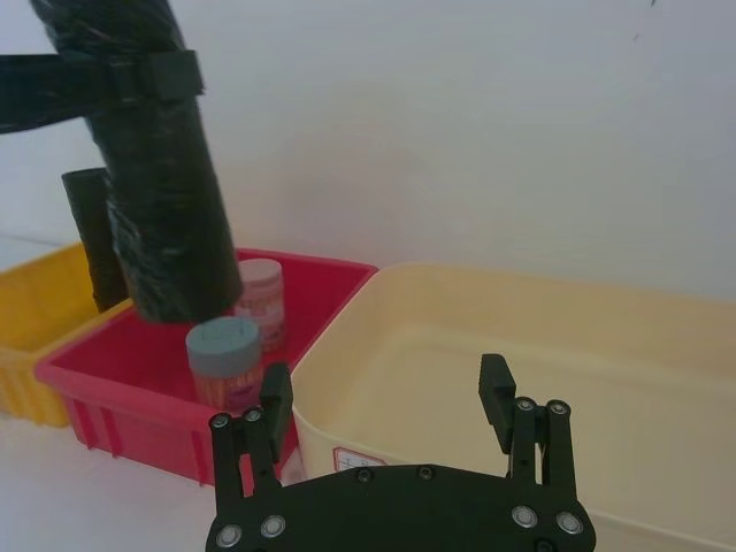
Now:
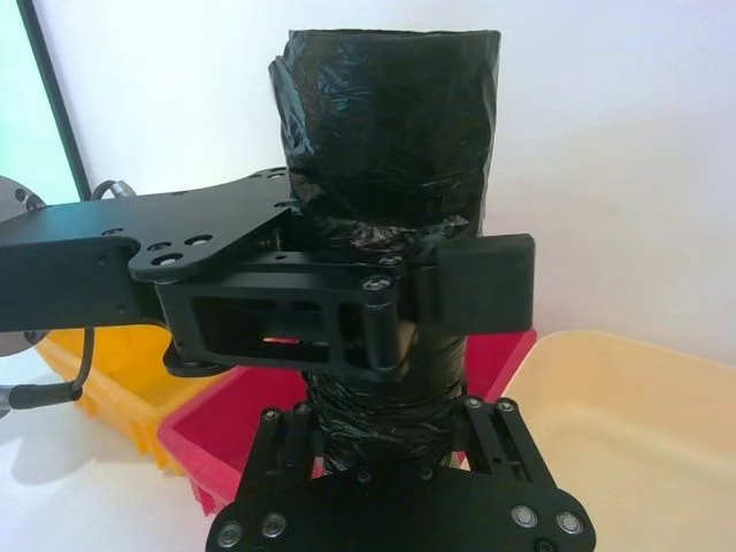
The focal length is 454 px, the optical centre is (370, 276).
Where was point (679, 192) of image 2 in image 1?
[469, 149]
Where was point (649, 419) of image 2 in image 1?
[471, 326]
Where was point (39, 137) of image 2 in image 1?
out of view
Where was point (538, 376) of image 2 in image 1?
[383, 303]
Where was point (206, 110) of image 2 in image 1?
hidden
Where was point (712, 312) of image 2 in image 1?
[506, 240]
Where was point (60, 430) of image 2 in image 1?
out of view
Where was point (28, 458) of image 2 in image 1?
out of view
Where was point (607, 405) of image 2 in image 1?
[441, 322]
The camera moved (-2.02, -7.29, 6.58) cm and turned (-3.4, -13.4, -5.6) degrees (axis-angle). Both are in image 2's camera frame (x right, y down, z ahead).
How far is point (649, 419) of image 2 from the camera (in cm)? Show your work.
Same point in image 1: (471, 326)
Lens distortion: small
Without the rotation = (471, 326) rotated by (3.4, 13.4, 5.6) degrees = (585, 318)
Disparity in y = 318 - 419 = -101 px
Pixels from centre = 318 - 276 = 42 px
Depth = (focal length * move down - pixels from centre * move ahead) / disparity = (454 * (-7.29) - 42 * 6.58) / (-101) = (-3309.66 - 276.36) / (-101) = -3586.02 / (-101) = 35.5 cm
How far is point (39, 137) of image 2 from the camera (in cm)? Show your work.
Same point in image 1: out of view, so can't triangulate
Depth ~ 82.1 cm
